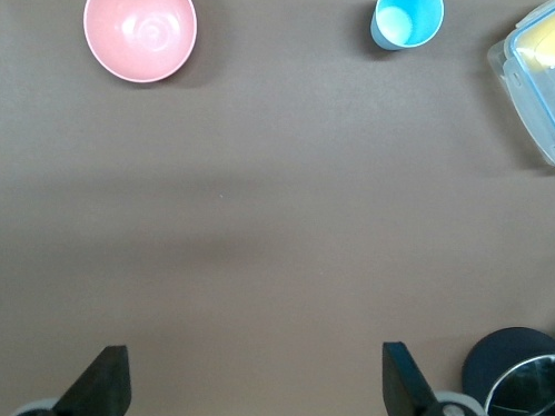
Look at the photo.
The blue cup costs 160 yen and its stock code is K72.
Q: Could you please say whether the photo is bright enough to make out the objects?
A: Yes, the lighting is bright enough to make out the objects clearly.
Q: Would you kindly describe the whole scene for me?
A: A plain greyish-brown surface is seen from above, with a pink bowl and a blue cup near the top edge and a clear container with something yellow inside at the upper right. Two dark gripper fingers reach in from the bottom edge, and a dark round object with a glossy top sits at the lower right. The middle of the surface is empty.
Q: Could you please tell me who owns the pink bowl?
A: I'm sorry, but I can't tell from the photo who owns the pink bowl.
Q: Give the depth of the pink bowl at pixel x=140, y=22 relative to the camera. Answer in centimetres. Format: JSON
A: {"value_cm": 53.8}
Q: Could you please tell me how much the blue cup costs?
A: The blue cup costs 160 yen.
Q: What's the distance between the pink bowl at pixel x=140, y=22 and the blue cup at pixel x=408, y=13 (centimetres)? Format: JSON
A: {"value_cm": 34.0}
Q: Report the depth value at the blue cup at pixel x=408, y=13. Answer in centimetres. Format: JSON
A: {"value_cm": 53.0}
